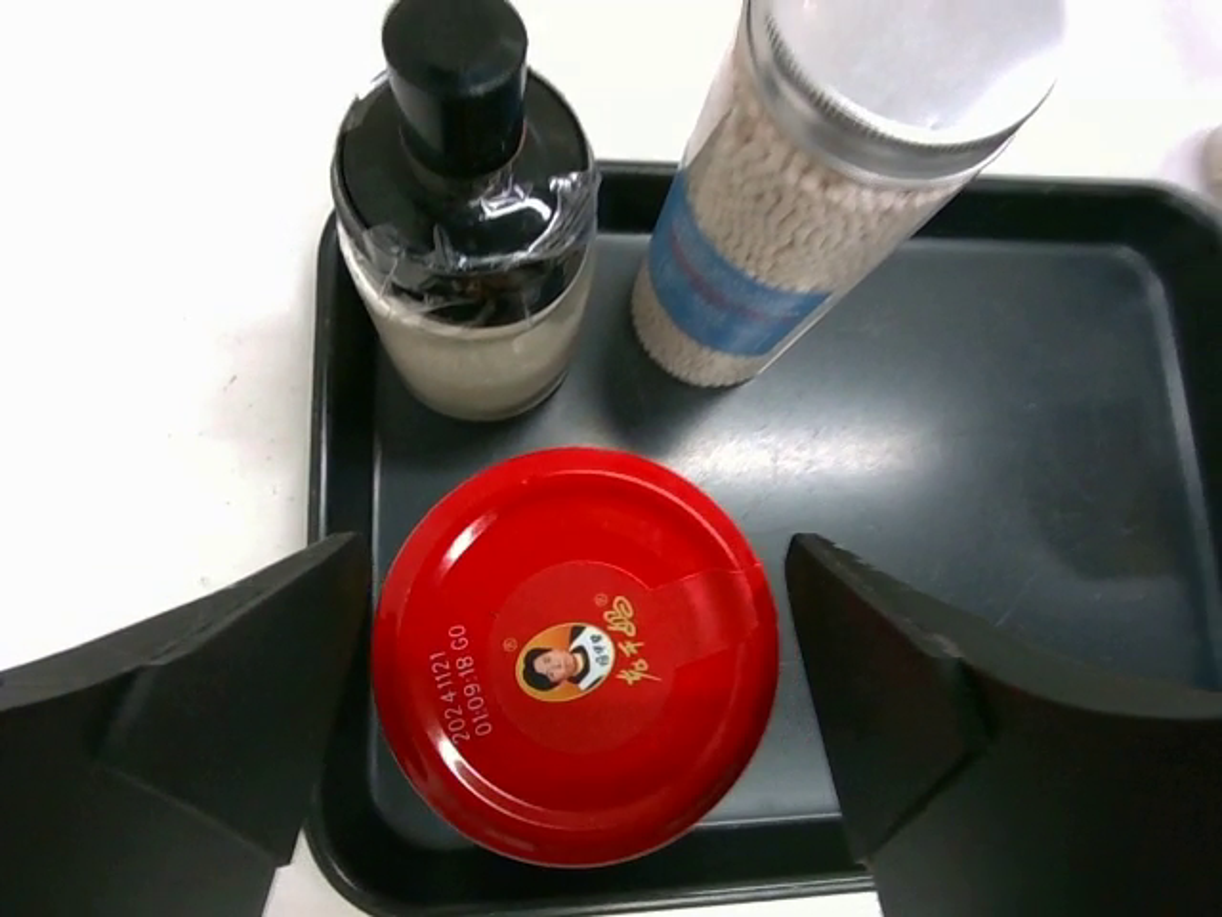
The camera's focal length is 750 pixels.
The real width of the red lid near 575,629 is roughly 6.5 cm.
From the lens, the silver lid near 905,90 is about 12.8 cm away.
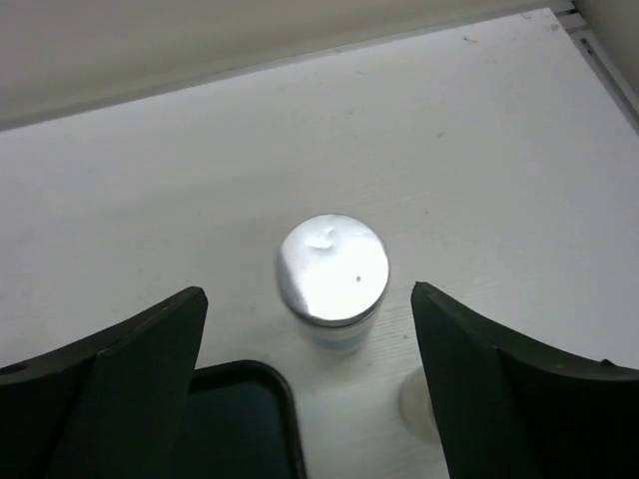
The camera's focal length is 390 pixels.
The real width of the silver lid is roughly 5.5 cm.
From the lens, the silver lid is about 19.4 cm away.
